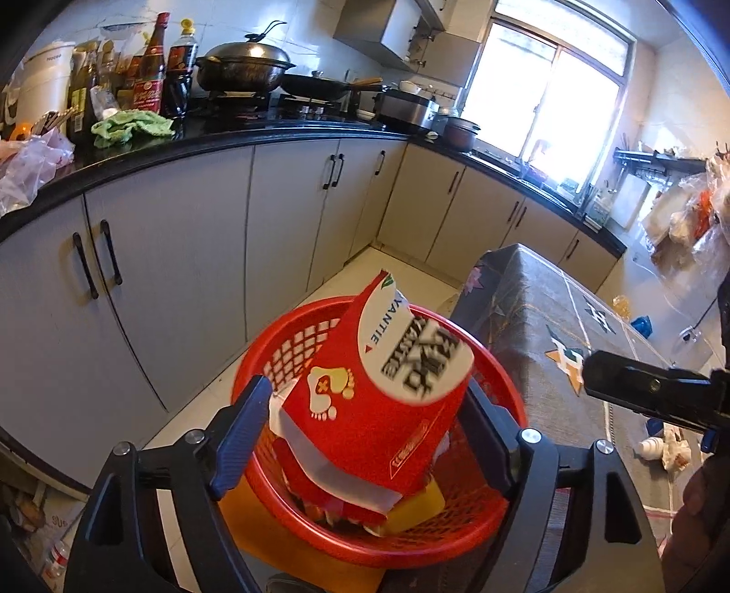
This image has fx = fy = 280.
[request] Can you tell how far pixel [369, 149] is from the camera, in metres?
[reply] 1.045 m
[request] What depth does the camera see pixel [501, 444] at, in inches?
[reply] 2.7 in
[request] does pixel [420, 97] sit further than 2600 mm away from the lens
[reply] no
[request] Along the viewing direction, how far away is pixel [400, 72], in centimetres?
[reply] 154.8 cm
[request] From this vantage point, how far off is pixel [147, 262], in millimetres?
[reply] 415 mm
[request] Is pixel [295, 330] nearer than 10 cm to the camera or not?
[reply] no
